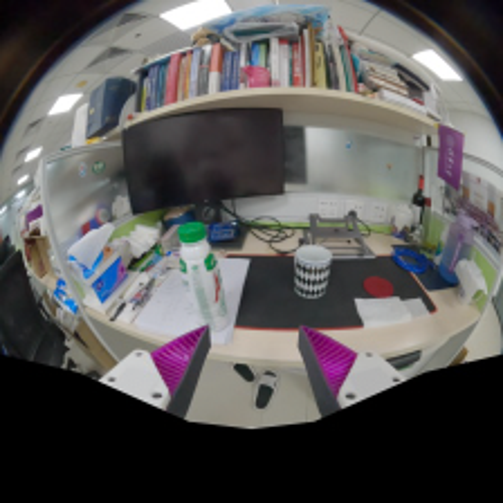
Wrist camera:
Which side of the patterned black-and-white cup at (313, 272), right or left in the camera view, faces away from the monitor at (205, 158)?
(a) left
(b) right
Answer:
b
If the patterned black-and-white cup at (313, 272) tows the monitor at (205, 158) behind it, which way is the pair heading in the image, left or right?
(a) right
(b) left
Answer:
a
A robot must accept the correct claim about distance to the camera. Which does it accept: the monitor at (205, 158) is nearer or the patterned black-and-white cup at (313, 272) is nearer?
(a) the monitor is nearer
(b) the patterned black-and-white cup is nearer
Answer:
b
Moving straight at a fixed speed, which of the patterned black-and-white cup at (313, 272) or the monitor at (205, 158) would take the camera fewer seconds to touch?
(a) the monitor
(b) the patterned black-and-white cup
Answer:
b
